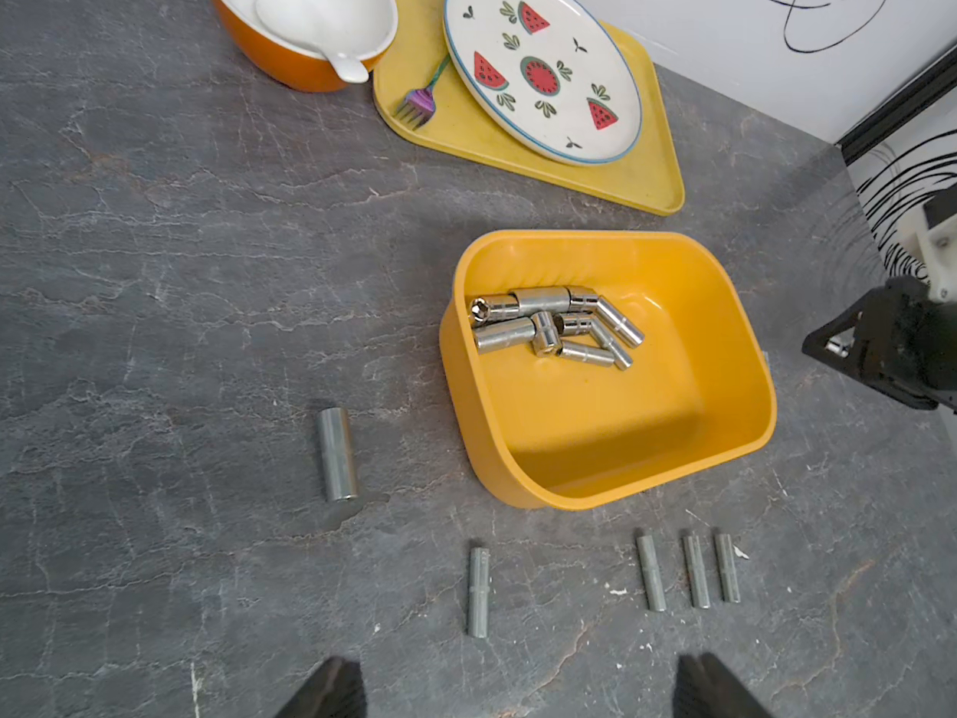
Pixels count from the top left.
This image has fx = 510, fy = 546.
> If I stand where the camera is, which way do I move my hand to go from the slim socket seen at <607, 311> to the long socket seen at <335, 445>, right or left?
left
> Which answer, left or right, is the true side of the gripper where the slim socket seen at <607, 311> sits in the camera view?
right
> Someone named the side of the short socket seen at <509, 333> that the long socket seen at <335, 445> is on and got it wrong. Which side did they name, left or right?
right
